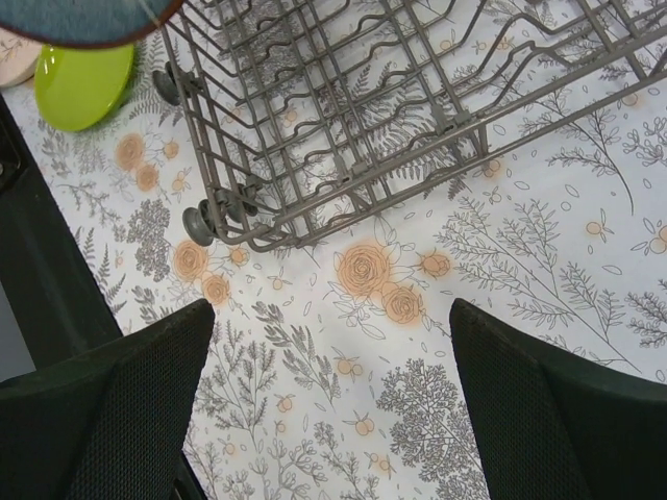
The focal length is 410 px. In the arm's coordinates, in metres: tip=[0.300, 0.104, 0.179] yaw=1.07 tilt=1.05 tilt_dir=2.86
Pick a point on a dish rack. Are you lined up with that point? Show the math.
Dish rack: pixel (331, 109)
Where the gripper would land if lowered straight down: (414, 309)
Offset right in the picture: about -0.066 m
Offset up in the picture: about 0.168 m
Picture right, in the arm's axes = (cos(yaw), sin(yaw)) = (cos(1.07), sin(1.07)) = (0.480, 0.877)
Picture up, in the arm's axes = (-sin(yaw), cos(yaw)) = (-0.877, 0.480)
Move = offset right * picture right + offset up * picture up = -0.066 * (0.480, 0.877) + 0.168 * (-0.877, 0.480) = (-0.179, 0.023) m
New position = tip + move = (0.300, 0.104) + (-0.179, 0.023) = (0.121, 0.127) m
Distance to move = sqrt((-0.179)^2 + 0.023^2) = 0.180 m
Lined up (within 0.02 m)? 0.180 >= 0.02, so no
